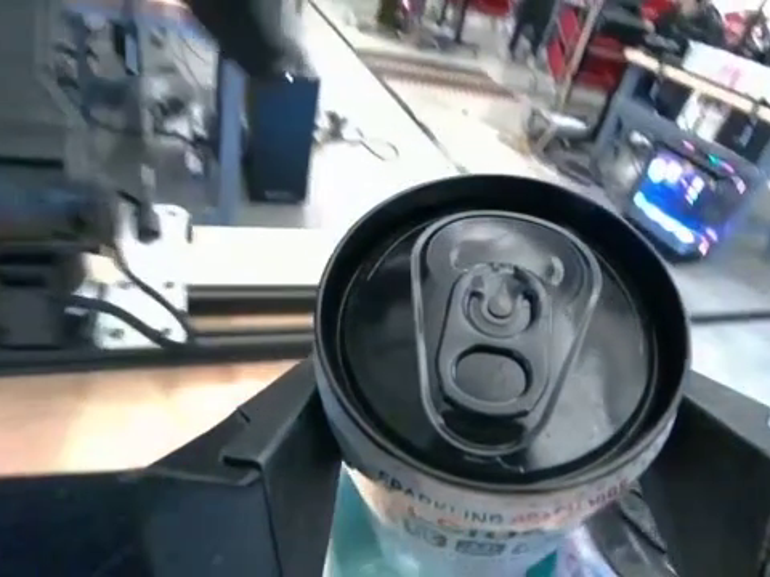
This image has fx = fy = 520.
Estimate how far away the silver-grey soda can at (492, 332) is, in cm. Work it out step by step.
True size ≈ 6.1 cm
Edges: (430, 183), (574, 528)
Size in the image = √((574 − 430)² + (528 − 183)²) = 374 px
Depth = focal length × true size ÷ size in the image = 520 × 6.1 ÷ 374 = 8.5 cm
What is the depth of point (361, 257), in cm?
8.8
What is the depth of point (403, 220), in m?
0.091
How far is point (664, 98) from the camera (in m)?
3.364
